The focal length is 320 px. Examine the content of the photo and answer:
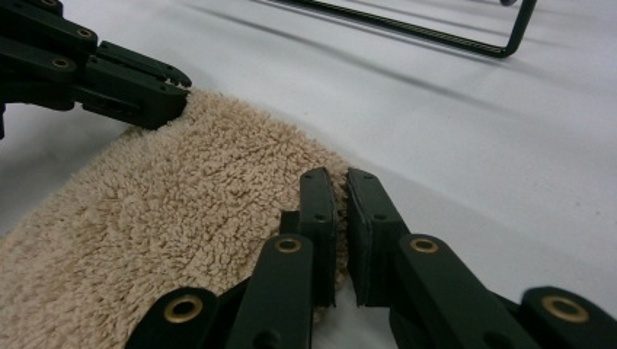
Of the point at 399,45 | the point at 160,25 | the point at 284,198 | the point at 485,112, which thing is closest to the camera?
the point at 284,198

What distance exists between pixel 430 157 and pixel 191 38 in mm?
170

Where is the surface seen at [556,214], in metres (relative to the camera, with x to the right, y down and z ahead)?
(0.077, 0.013, 0.097)

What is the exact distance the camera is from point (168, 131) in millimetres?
131

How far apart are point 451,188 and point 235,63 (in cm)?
13.3

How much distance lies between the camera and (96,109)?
0.137 metres

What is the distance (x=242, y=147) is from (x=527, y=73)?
11.6 centimetres

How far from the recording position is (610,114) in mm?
109

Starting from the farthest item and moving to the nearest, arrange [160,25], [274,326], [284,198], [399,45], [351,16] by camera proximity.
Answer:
[160,25], [351,16], [399,45], [284,198], [274,326]

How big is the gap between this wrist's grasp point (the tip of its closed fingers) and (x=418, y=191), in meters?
0.031

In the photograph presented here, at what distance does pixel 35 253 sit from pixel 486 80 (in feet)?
0.582

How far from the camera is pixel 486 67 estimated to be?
132mm

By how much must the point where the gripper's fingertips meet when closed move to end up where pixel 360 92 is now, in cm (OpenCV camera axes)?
(1.5, -4.4, 3.1)

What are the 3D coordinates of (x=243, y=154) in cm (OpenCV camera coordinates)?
(-2.2, -0.7, 10.7)

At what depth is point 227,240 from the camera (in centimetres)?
9.0

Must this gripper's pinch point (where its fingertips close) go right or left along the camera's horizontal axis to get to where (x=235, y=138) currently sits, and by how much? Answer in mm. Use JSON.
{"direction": "left", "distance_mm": 35}

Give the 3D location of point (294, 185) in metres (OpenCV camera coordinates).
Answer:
(-0.004, 0.003, 0.097)

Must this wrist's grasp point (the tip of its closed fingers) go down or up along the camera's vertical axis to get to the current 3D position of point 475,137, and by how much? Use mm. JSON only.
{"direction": "up", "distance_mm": 20}

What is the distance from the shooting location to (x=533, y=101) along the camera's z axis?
0.119 metres

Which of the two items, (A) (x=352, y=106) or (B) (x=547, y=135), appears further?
(A) (x=352, y=106)

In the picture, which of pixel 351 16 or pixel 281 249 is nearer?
pixel 281 249

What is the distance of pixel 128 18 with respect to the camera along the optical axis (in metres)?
0.245

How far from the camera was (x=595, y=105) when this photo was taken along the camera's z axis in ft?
0.366

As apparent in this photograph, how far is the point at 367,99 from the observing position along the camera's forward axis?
140mm

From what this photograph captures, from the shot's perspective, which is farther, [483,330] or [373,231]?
[373,231]

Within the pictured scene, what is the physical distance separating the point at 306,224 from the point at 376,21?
0.135 m
